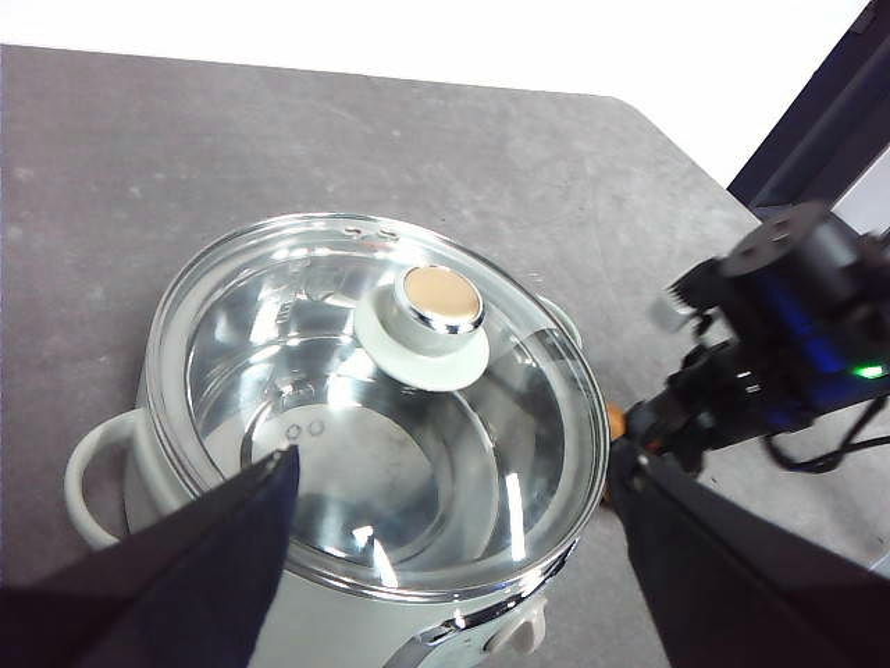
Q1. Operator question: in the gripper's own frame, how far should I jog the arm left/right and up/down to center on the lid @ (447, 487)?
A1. 0.2 inches left, 6.7 inches down

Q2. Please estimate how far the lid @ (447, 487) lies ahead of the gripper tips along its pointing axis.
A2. 9.5 inches

